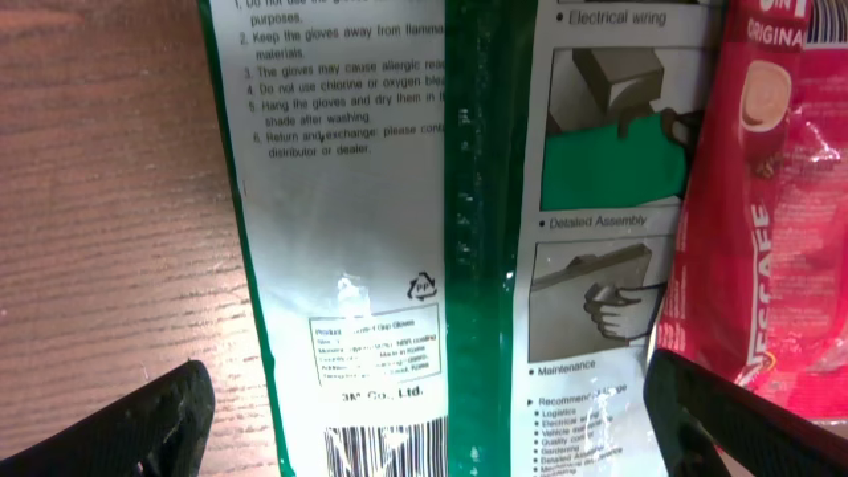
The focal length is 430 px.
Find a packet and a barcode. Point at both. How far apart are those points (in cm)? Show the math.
Packet: at (327, 66), depth ≈ 9.2 cm
Barcode: at (395, 451), depth ≈ 12.9 cm
Offset in the image plane ≈ 10.2 cm
Depth offset = 12.9 − 9.2 = 3.7 cm
Total distance = √(offset in the image plane² + depth offset²) = √(10.2² + 3.7²) = 10.9 cm
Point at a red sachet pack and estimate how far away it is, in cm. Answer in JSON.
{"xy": [755, 312], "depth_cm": 10.5}
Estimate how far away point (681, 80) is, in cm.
10.0
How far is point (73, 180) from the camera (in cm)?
12.6
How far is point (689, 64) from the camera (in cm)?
10.0
